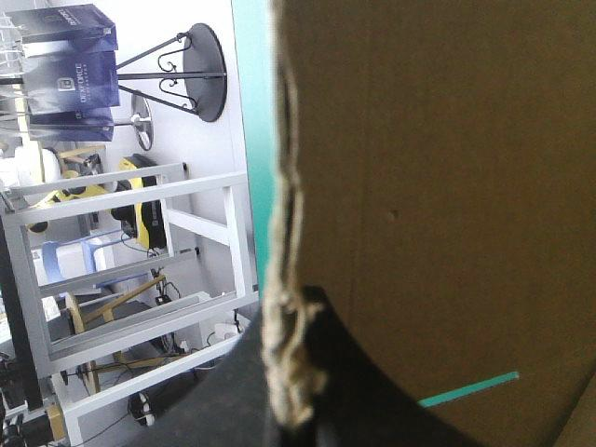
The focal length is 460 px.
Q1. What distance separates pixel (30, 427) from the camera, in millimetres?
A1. approx. 1894 mm

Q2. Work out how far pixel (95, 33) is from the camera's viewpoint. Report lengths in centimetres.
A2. approx. 236.1 cm

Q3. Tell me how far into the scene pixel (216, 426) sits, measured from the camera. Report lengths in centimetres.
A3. approx. 6.2 cm

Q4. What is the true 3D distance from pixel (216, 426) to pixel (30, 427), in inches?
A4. approx. 90.6 in

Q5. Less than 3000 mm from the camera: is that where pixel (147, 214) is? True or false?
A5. false

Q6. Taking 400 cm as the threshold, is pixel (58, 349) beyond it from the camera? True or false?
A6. false

